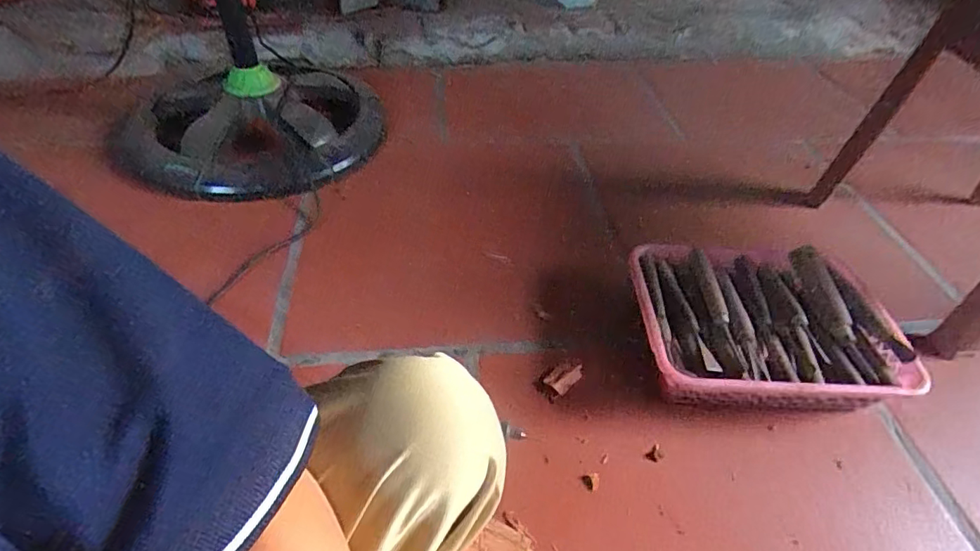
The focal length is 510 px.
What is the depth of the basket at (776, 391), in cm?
65.5
